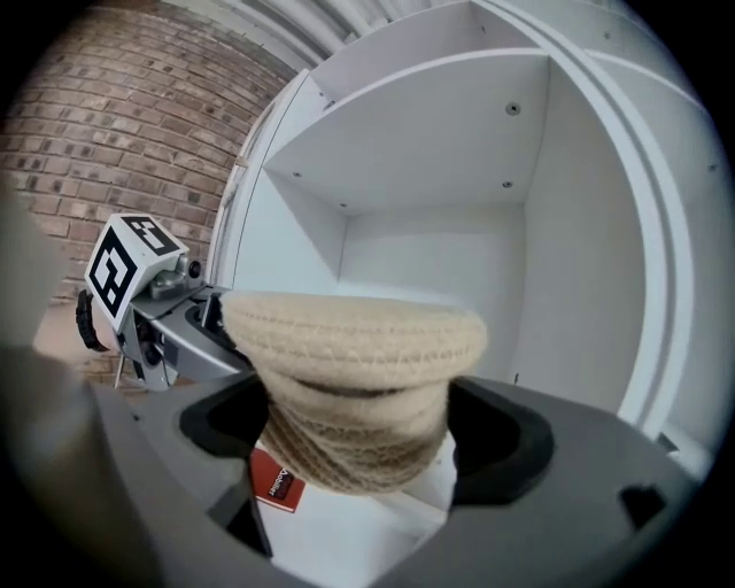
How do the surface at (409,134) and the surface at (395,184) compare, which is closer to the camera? surface at (409,134)
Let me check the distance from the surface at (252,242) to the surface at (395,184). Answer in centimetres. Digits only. 26.5
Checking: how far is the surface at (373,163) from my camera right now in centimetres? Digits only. 22.1
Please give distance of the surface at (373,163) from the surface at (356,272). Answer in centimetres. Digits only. 23.6
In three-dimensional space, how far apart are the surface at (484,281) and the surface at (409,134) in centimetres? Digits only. 24.1
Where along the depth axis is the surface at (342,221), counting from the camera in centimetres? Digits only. 42.0
